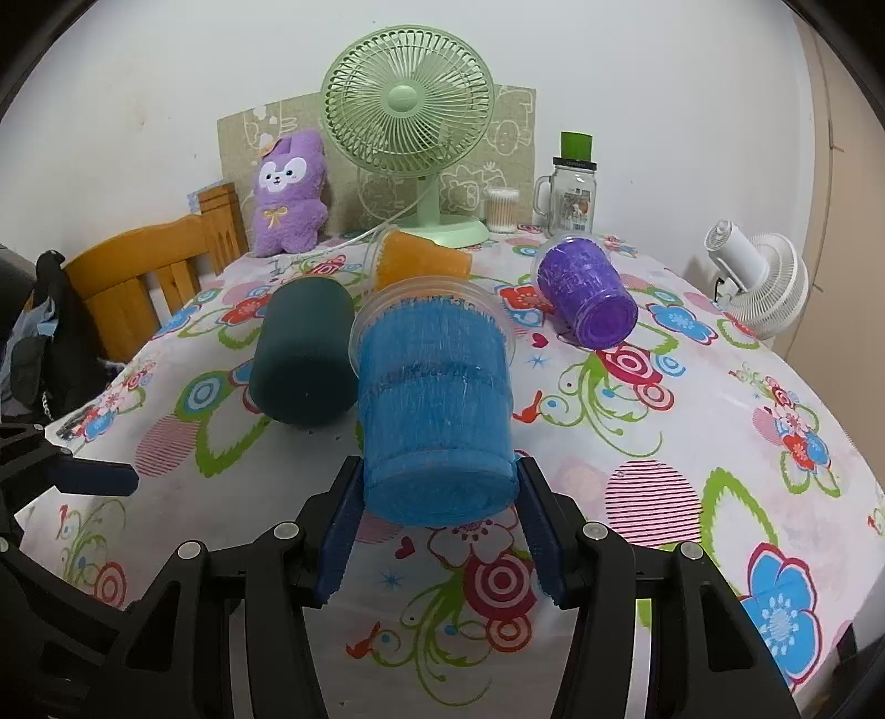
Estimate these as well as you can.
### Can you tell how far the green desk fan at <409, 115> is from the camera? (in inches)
Somewhere near 12.1 inches.

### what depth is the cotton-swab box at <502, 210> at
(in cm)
The depth is 51.4 centimeters.

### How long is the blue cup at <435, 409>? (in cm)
Best guess, 9.8 centimeters.

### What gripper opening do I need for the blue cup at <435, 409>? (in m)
I'd estimate 0.057 meters.

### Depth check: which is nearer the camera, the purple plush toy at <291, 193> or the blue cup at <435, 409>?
The closer one is the blue cup.

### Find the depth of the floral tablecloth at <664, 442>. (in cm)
The camera is 16.4 centimeters from the floral tablecloth at <664, 442>.

